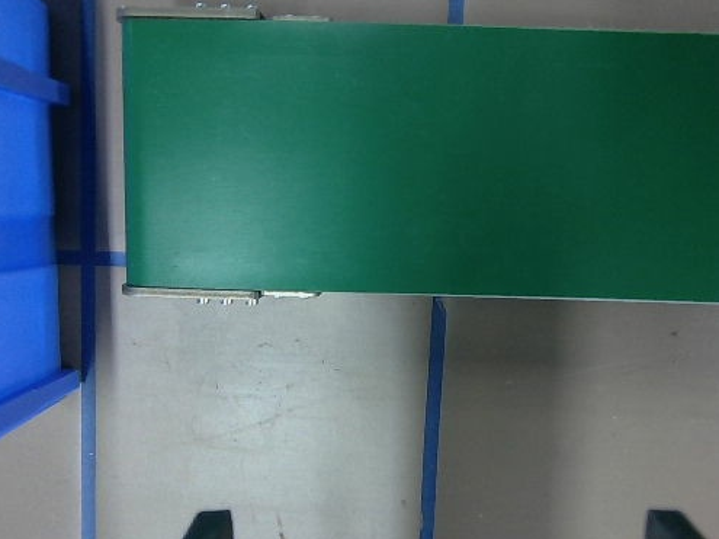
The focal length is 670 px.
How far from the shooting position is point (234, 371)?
0.469m

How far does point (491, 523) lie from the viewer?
18.48 inches

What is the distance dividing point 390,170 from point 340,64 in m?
0.064

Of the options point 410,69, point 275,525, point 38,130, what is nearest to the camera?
point 410,69

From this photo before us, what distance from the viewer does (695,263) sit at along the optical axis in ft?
1.241

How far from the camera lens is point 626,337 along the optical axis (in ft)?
1.482

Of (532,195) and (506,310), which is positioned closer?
(532,195)

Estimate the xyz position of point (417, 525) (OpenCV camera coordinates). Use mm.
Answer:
(41, 181, 473)

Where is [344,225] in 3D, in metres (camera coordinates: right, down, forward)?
(-0.008, -0.025, 0.387)

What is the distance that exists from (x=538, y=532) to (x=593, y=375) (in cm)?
11.9

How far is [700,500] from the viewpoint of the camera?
46.0 centimetres

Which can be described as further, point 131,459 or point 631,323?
point 131,459

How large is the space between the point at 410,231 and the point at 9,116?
0.242 meters

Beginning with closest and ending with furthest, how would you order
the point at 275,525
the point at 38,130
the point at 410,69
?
the point at 410,69
the point at 38,130
the point at 275,525

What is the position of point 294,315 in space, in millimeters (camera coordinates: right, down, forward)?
(-45, 32, 463)

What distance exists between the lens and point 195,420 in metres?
0.474

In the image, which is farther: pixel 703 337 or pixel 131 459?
pixel 131 459

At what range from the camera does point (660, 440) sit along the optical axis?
0.457 meters

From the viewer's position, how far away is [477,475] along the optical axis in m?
0.467

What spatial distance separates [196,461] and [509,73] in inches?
13.01

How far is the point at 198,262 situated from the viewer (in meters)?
0.394

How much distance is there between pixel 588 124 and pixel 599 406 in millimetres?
198

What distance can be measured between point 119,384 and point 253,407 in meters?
0.094
